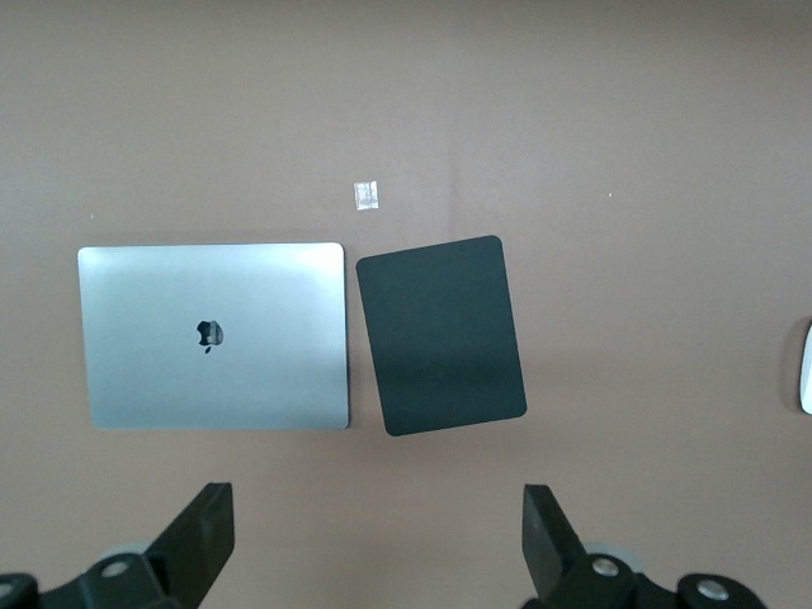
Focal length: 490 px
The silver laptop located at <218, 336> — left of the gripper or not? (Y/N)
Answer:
Y
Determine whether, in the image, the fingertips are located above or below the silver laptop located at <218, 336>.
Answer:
below
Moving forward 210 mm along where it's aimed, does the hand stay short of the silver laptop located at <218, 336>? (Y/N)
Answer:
Y
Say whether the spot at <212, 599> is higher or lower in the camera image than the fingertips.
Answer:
lower
